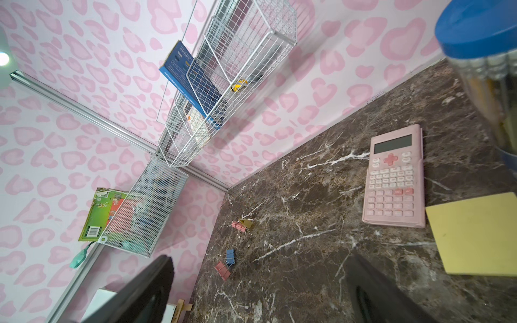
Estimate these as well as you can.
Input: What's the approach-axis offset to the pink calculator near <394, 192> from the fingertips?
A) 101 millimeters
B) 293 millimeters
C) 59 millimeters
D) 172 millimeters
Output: D)
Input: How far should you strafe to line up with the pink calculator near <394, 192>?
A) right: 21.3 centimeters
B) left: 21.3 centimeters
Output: A)
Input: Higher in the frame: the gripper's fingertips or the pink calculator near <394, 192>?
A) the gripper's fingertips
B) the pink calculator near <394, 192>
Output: B)
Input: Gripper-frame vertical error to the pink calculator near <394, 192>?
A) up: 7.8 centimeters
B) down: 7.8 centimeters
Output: B)
